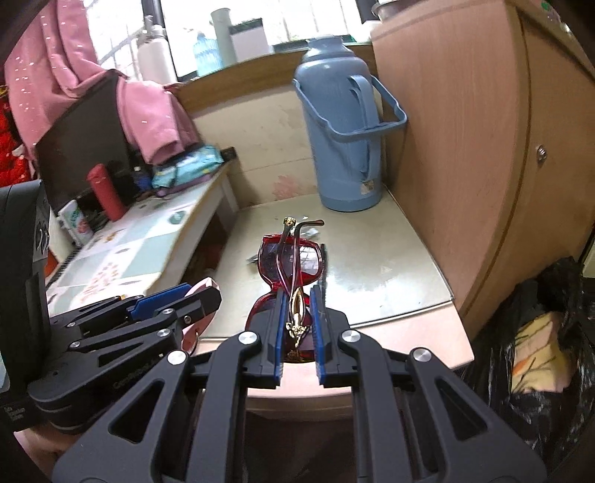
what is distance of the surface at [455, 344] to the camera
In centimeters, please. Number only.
22.8

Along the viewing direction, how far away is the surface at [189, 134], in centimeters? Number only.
48.7

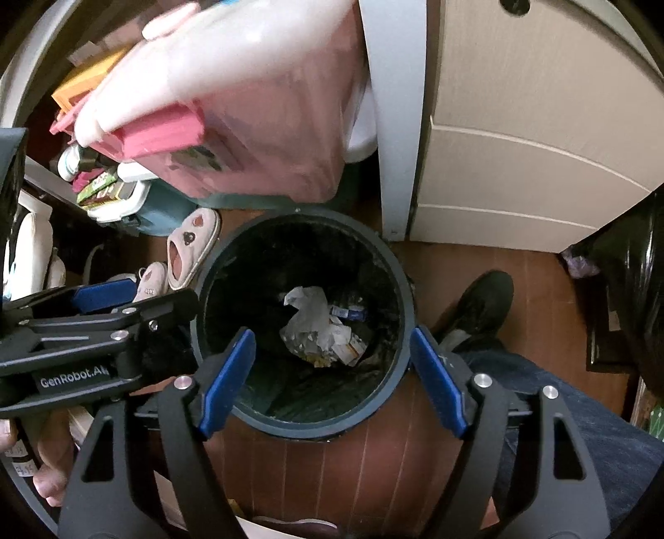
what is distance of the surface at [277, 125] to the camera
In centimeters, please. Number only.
15.6

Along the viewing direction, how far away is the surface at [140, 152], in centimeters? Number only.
14.9

